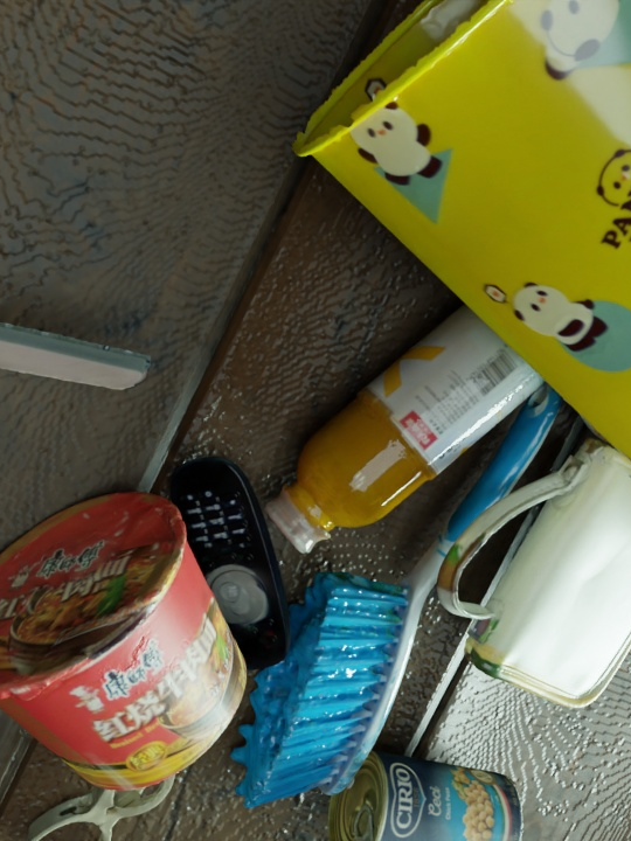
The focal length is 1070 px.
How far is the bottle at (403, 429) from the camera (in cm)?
63.4
